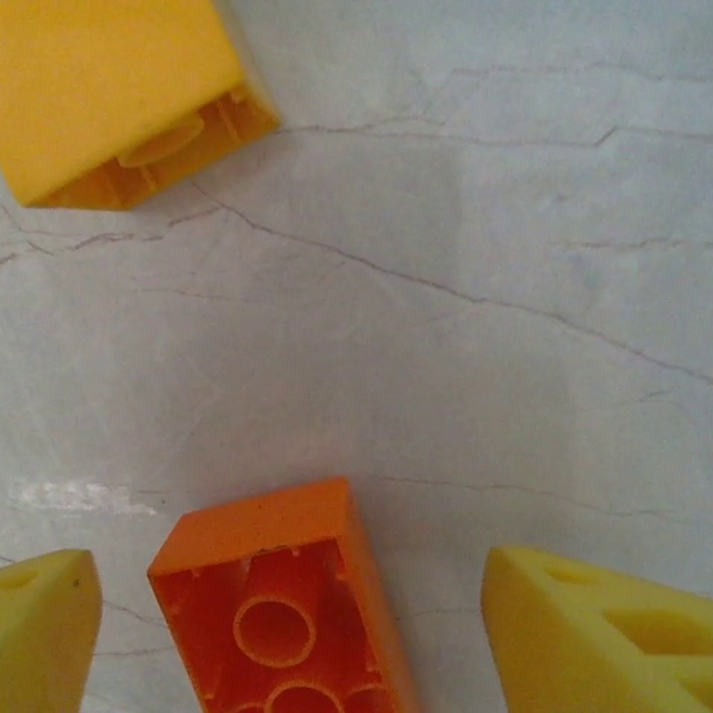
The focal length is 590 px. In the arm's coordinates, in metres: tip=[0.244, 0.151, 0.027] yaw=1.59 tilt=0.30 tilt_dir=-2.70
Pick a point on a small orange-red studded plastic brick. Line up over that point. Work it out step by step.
Small orange-red studded plastic brick: pixel (280, 609)
Where the gripper would land: (289, 578)
Gap right in the image ≈ -0.002 m
Gap up in the image ≈ -0.008 m
Image right, in the arm's axes = (cos(yaw), sin(yaw)) = (cos(1.59), sin(1.59)) = (-0.019, 1.000)
Image up, in the arm's axes = (-sin(yaw), cos(yaw)) = (-1.000, -0.019)
Move = gap right * image right + gap up * image up = -0.002 * (-0.019, 1.000) + (-0.008) * (-1.000, -0.019) = (0.008, -0.002) m
Goal = tip + move = (0.244, 0.151) + (0.008, -0.002) = (0.252, 0.149) m
Length of the move = sqrt(0.008^2 + (-0.002)^2) = 0.008 m
Lined up already (within 0.02 m)? 0.008 < 0.02, so yes
